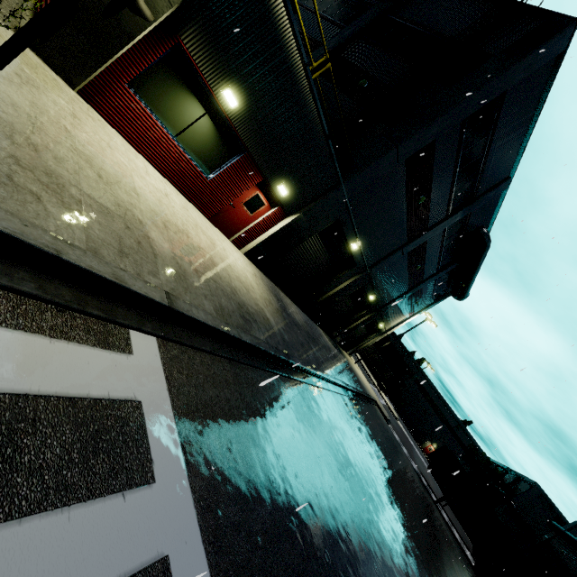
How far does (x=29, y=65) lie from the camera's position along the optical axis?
493 cm

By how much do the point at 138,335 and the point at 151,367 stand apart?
46 centimetres

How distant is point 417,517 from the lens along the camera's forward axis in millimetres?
13656

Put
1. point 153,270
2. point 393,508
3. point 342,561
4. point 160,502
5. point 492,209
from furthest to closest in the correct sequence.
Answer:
point 492,209 → point 393,508 → point 342,561 → point 153,270 → point 160,502

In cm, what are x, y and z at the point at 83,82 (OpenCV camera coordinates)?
(-426, -428, 600)

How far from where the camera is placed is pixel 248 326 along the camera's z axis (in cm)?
712

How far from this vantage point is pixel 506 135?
14141 mm

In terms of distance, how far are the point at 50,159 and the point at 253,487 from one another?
528 centimetres

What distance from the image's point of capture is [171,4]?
570 cm

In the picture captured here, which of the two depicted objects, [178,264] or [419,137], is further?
[419,137]

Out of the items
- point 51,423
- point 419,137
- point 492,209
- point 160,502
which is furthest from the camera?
point 492,209

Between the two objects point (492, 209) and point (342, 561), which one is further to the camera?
point (492, 209)

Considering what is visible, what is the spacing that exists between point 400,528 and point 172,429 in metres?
10.5

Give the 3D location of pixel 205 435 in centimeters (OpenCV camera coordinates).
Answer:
(-110, 193, 380)

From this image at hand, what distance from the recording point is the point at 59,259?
3.00 metres

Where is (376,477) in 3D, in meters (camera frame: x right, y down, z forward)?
(3.36, 7.21, 11.02)

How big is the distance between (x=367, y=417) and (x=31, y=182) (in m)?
19.5

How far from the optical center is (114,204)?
4.73 m

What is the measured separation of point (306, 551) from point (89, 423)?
3783 mm

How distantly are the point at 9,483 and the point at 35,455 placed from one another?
216 mm

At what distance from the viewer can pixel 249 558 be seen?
325 cm

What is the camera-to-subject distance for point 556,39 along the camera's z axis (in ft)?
34.8

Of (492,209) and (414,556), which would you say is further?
(492,209)
